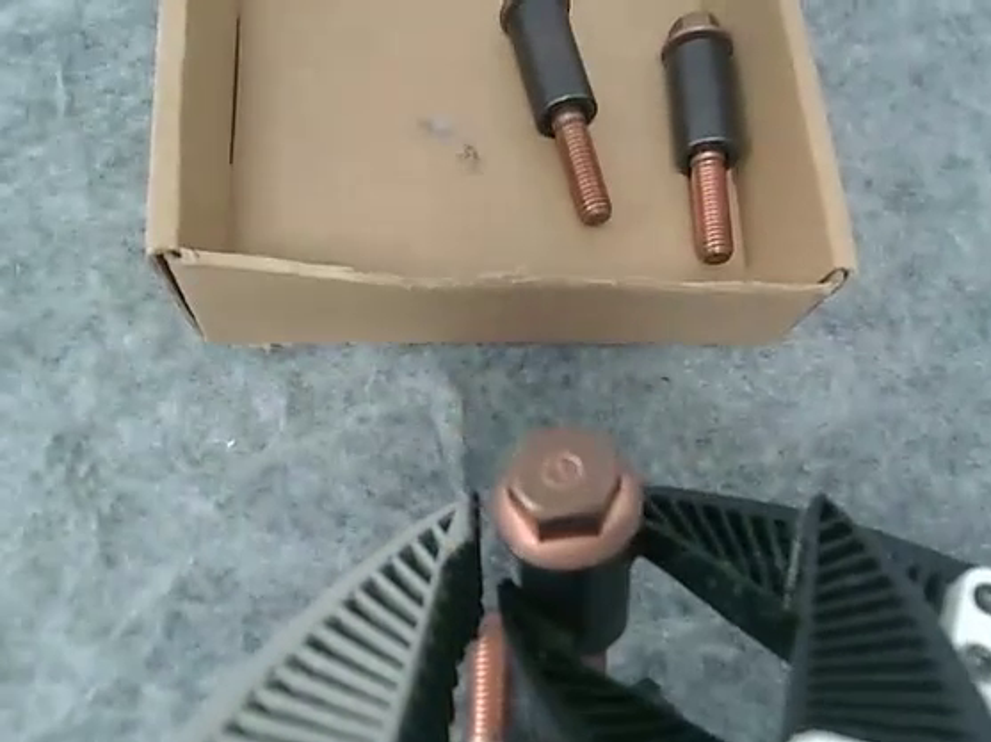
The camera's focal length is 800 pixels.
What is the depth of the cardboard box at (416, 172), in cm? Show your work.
Actual span ≈ 15.4 cm
Edges: (150, 172), (837, 172)
Span in pixels = 837 − 150 = 687 px
Depth = focal length × actual span ÷ span in pixels = 800 × 15.4 ÷ 687 = 17.9 cm
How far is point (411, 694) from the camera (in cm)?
8.6
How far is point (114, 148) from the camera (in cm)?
21.5
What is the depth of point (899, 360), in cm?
22.5
